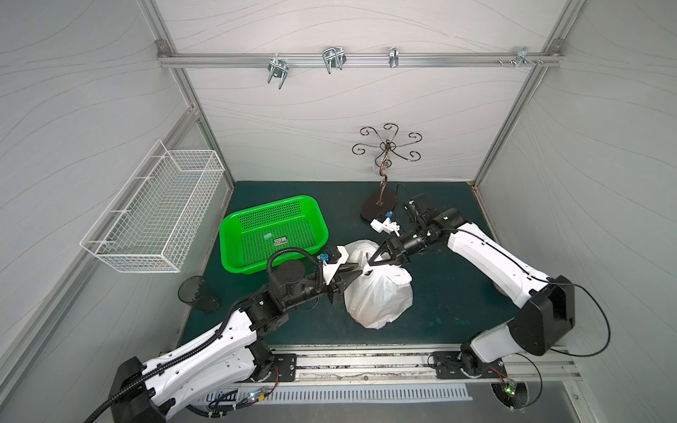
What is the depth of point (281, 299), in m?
0.540
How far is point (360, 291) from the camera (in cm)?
69.9
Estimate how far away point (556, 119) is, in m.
0.825
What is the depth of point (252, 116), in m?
0.994
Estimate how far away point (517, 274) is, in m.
0.465
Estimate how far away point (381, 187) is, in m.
1.074
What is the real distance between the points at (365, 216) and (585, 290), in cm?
74.5
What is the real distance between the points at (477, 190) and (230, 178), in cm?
119.7
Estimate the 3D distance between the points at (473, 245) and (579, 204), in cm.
46.7
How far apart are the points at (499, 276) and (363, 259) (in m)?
0.337
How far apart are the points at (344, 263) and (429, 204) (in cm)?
26.0
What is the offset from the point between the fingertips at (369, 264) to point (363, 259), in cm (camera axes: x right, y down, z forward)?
-1.4, -0.5, 3.0
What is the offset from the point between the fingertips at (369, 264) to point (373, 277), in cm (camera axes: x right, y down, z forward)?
1.1, 3.0, -1.8
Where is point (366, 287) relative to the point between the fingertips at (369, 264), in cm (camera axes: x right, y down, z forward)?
-0.7, 6.2, -0.3
